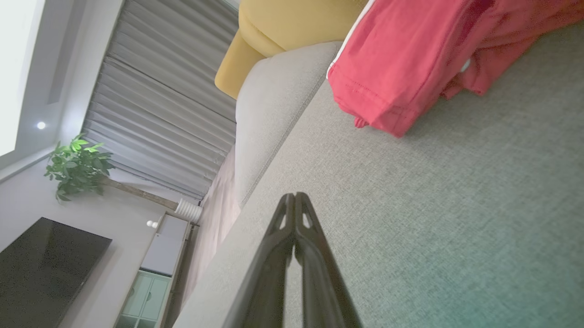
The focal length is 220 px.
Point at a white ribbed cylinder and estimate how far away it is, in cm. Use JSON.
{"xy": [187, 210], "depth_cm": 331.7}
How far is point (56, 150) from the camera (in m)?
2.709
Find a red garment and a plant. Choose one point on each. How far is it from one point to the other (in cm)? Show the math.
Red garment: at (416, 38), depth ≈ 12.5 cm
Plant: at (80, 165), depth ≈ 272.4 cm
Offset in the image plane ≈ 273.3 cm
Depth offset = 272.4 - 12.5 = 259.9 cm
Distance = √(offset in the image plane² + depth offset²) = √(273.3² + 259.9²) = 377.1 cm
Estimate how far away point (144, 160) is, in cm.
357.9
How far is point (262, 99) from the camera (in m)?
0.876
